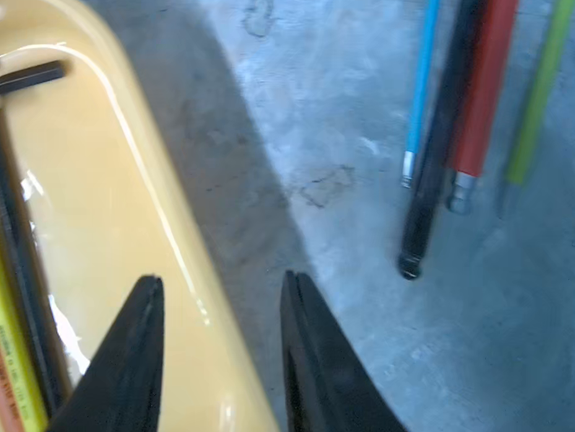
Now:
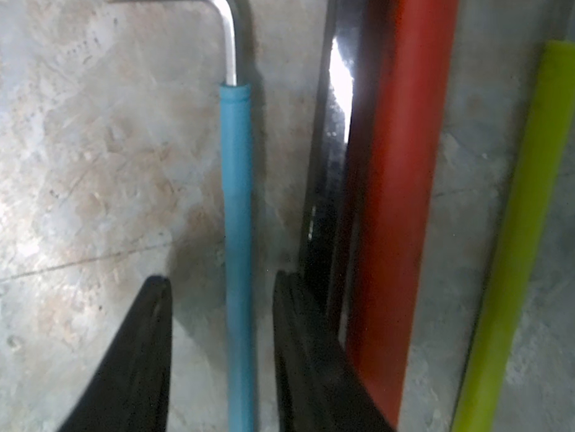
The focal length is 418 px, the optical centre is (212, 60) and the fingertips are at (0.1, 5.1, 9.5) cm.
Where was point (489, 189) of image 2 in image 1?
[542, 18]
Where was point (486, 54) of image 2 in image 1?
out of view
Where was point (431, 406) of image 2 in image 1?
[506, 125]
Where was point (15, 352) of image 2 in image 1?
[323, 31]
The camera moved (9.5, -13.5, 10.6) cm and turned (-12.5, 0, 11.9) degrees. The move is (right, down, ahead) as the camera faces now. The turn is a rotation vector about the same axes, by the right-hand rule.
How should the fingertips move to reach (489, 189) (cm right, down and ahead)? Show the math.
In image 1: (542, 18)
Lens distortion: small
Corrected for the turn = (542, 18) rotated by (12.5, 0, -11.9) degrees = (537, -151)
Disparity in y = -151 − 189 = -340 px
Pixels from centre = -151 − 60 = -211 px
Depth = (focal length × move down − pixels from centre × move ahead) / disparity = (418 × (-13.5) − (-211) × 10.6) / (-340) = (-5643 − (-2236.6)) / (-340) = -3406.4 / (-340) = 10.0 cm
Right of the camera ≈ 6.6 cm
Down from the camera ≈ 2.9 cm
From the fingertips = (right, down, depth) − fingertips = (6.6, 2.9, 10.0) − (0.1, 5.1, 9.5) = (6.5, -2.2, 0.5) cm
Between the fingers? no
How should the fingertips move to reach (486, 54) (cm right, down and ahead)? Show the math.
In image 1: out of view, so can't triangulate
Estimated depth ≈ 9.9 cm
Right of the camera = (x − centre x) × depth / focal length = (486 − 212) × 9.9 / 418 = 6.5 cm
Down from the camera = (y − centre y) × depth / focal length = (54 − 60) × 9.9 / 418 = -0.1 cm
From the fingertips = (right, down, depth) − fingertips = (6.5, -0.1, 9.9) − (0.1, 5.1, 9.5) = (6.4, -5.2, 0.4) cm
Between the fingers? no
